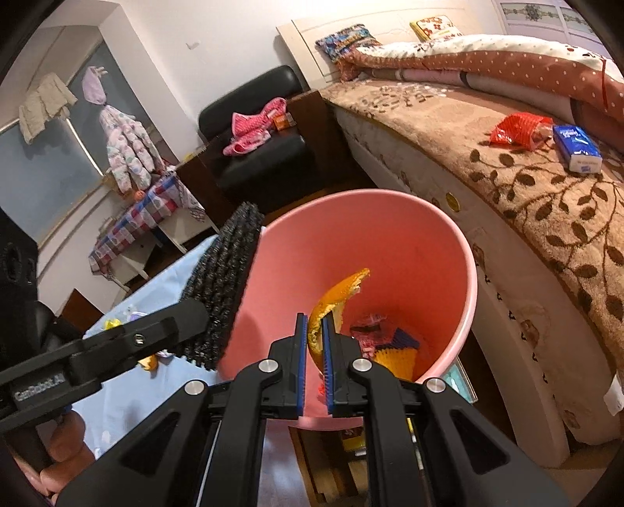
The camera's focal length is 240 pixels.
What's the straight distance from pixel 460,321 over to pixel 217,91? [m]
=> 2.065 m.
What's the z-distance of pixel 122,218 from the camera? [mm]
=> 1347 mm.
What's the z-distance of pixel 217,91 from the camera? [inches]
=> 57.0 in.
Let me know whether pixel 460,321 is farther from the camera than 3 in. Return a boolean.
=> True
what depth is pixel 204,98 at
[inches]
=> 57.6 in.
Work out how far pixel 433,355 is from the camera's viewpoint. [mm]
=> 276 mm.
